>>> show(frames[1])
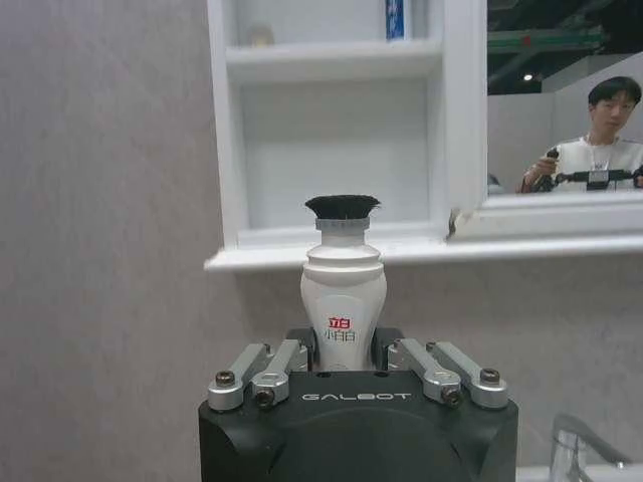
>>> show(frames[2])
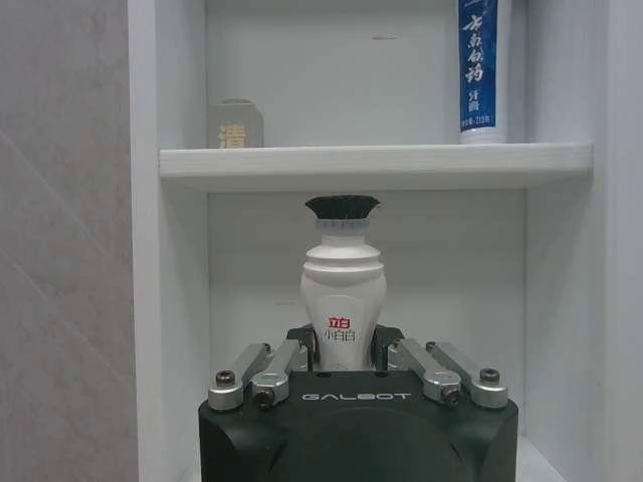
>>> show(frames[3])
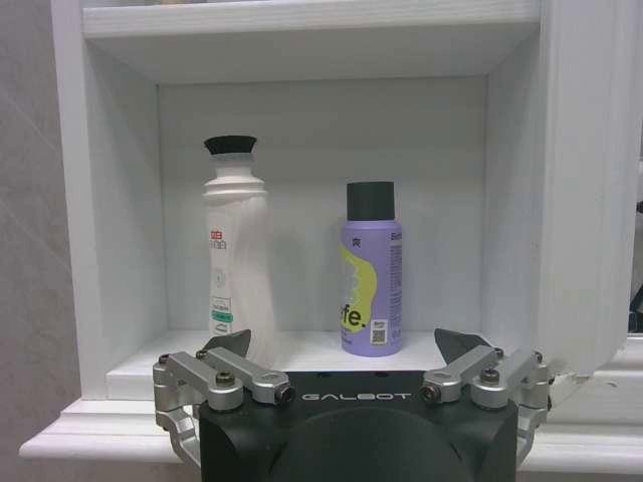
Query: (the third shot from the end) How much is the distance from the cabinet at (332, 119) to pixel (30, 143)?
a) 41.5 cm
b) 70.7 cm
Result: a
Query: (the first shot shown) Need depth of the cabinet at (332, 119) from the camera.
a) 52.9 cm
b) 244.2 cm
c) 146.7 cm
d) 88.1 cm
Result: a
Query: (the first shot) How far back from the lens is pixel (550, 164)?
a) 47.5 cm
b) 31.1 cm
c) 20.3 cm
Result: a
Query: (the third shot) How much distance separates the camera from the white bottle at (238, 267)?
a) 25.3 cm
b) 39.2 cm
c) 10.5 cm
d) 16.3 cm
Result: a
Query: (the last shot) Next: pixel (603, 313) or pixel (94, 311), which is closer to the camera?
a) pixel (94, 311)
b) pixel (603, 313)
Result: b
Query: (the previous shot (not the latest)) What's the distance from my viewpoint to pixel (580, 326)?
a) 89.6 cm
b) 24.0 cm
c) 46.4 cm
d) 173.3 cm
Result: b
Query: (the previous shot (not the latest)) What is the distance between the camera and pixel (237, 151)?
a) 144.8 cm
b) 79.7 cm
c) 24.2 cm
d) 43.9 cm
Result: c
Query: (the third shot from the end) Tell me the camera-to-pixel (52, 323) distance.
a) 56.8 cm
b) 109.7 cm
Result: a
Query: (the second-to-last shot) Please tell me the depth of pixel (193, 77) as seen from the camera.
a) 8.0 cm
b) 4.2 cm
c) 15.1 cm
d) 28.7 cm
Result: d
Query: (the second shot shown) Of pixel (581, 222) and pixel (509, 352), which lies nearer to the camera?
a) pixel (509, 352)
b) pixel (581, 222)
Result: b
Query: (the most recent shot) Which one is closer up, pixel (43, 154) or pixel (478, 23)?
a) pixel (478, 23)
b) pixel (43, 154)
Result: a
